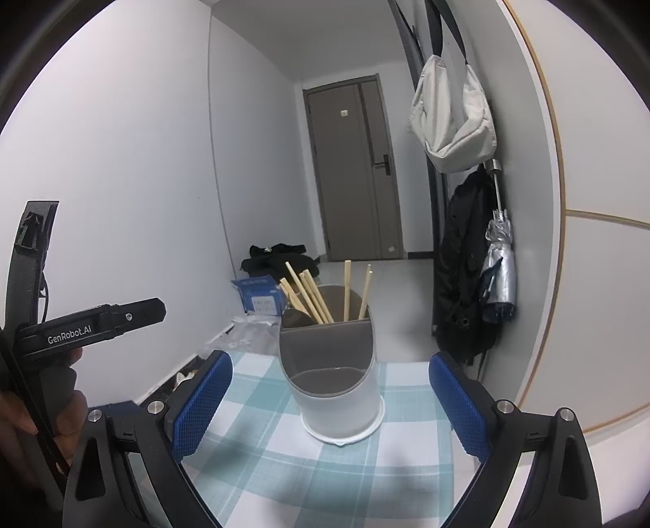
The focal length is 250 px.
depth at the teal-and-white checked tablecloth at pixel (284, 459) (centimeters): 25.4
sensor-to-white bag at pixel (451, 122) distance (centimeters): 43.2
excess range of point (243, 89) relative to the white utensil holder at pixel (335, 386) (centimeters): 116.1
